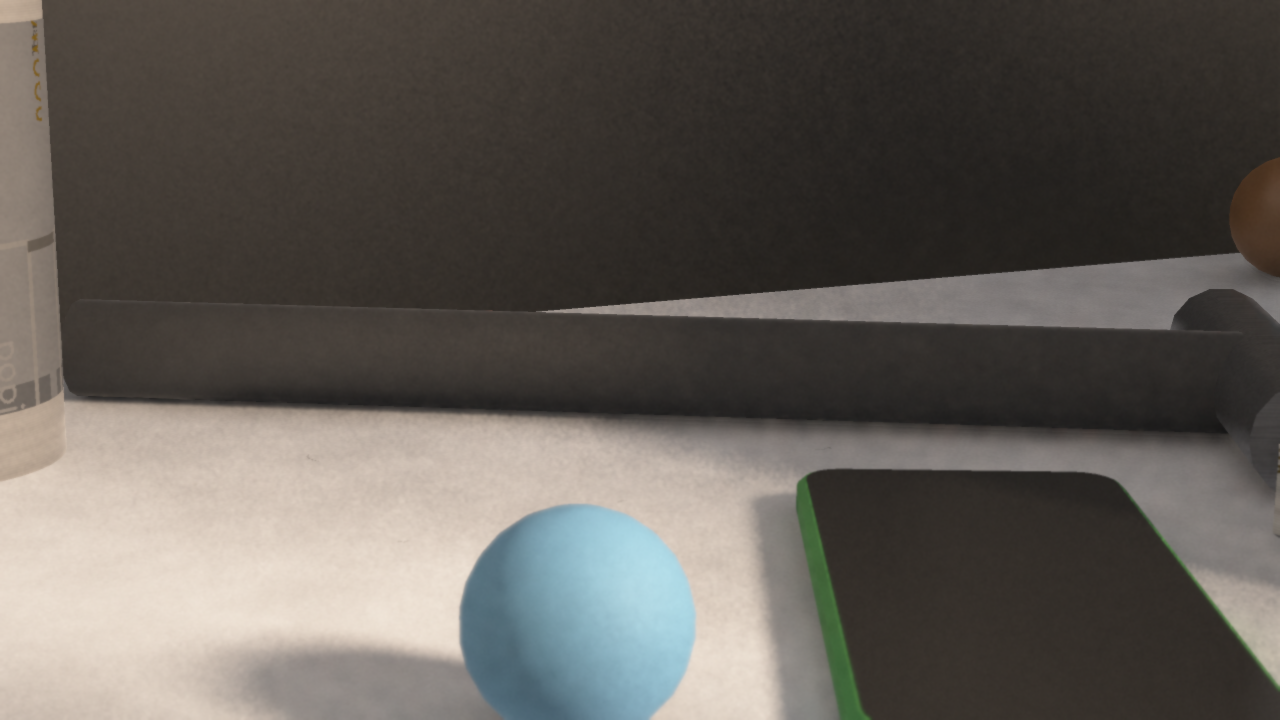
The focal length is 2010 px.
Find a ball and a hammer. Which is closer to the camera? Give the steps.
Ball: pixel (577, 618), depth ≈ 29.1 cm
Hammer: pixel (700, 365), depth ≈ 49.2 cm
Compare the depths: 29.1 < 49.2
Answer: ball
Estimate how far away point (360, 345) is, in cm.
50.0
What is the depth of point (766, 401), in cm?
49.3
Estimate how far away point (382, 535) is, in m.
0.411
